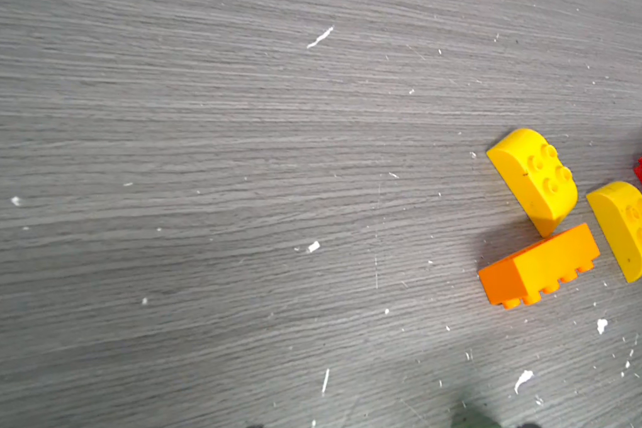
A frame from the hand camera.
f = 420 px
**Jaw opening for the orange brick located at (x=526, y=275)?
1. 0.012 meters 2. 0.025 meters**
2

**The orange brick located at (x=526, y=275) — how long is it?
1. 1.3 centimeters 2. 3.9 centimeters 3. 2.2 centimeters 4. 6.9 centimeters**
4

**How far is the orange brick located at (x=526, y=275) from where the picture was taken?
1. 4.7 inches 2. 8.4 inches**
2

